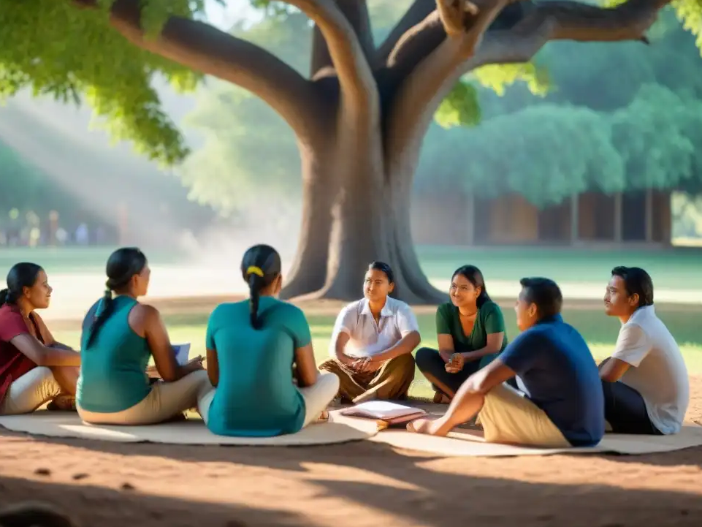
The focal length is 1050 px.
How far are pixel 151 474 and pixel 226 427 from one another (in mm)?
1107

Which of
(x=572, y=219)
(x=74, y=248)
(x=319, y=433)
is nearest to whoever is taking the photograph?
(x=319, y=433)

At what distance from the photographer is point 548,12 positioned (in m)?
18.5

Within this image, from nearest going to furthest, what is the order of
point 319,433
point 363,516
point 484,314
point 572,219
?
point 363,516
point 319,433
point 484,314
point 572,219

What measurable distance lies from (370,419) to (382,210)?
11.5m

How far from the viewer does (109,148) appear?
59.1 metres

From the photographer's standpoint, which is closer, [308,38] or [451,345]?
[451,345]

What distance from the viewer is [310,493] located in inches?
192

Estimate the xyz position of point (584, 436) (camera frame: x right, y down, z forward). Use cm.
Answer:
(136, 101, 612)

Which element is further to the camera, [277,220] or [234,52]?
[277,220]

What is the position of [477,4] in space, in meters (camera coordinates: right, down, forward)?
(1.82, -3.74, 15.14)

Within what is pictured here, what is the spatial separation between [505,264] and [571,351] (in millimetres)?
25844

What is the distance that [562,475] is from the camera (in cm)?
542

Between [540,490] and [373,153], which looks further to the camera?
[373,153]

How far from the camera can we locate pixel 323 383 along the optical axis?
21.8 feet

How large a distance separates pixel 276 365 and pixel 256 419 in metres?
0.38

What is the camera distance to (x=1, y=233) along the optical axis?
62.1m

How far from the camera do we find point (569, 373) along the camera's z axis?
5969mm

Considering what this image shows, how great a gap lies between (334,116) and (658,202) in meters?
23.7

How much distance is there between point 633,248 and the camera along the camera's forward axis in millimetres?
39511

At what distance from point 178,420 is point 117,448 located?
3.24 ft

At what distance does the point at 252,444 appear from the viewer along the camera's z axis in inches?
240

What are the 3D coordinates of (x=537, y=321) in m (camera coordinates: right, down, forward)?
(1.08, 0.34, 6.10)
